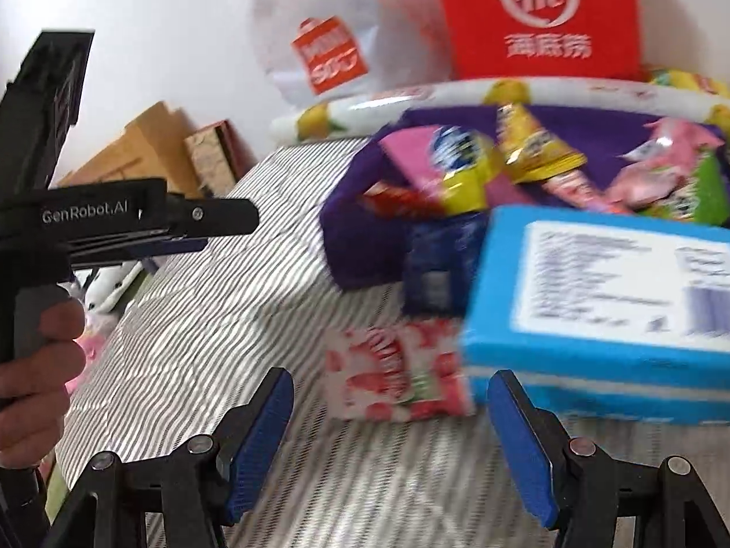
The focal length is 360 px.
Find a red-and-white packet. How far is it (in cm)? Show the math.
Pixel: (400, 373)
Edges: (392, 326), (401, 421)
Apparent size = sqrt((401 - 392)**2 + (421 - 326)**2) = 95 px
True size ~ 4.9 cm
Distance = focal length * true size / apparent size = 360 * 4.9 / 95 = 18.6 cm
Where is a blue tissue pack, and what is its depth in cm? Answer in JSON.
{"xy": [613, 315], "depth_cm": 11.3}
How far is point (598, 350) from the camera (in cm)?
10.8
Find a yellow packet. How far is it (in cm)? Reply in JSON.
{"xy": [535, 153], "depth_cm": 24.7}
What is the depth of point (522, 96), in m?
0.31
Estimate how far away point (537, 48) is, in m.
0.31
